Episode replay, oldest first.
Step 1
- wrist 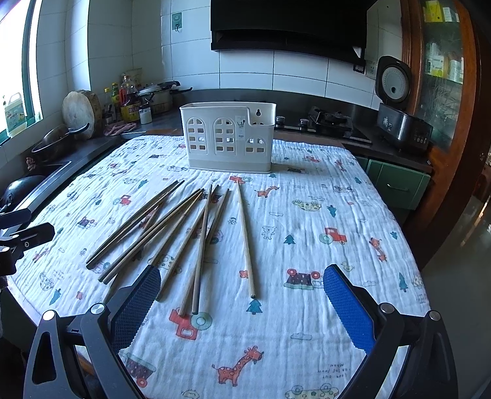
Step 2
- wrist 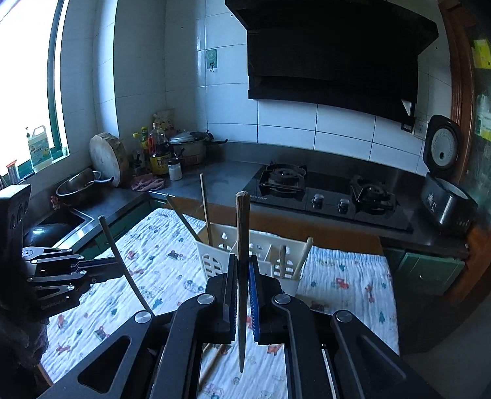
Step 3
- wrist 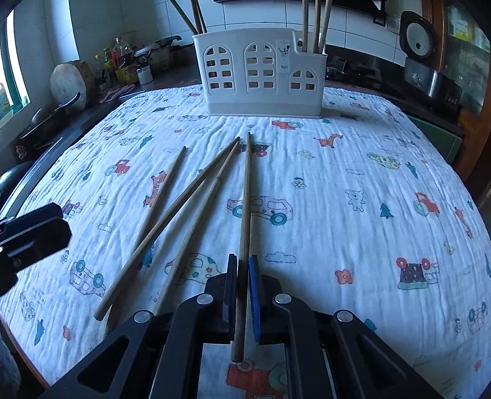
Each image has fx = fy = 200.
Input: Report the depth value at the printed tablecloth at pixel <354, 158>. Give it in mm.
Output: about 209 millimetres
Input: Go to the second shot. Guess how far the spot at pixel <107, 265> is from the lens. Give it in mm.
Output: about 162 millimetres
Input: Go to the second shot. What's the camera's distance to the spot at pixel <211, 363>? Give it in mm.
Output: about 249 millimetres
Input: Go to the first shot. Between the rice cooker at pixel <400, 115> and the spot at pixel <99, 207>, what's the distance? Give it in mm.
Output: about 1160 millimetres
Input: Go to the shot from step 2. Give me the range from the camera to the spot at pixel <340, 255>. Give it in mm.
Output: about 485 millimetres
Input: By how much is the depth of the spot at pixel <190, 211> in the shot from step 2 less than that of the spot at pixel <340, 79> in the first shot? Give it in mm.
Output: 281 millimetres
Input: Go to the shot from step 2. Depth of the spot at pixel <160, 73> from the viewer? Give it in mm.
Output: about 1070 millimetres
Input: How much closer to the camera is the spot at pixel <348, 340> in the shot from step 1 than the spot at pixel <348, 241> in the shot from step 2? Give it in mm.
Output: 389 millimetres
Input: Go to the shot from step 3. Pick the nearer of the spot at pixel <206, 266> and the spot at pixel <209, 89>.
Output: the spot at pixel <206, 266>
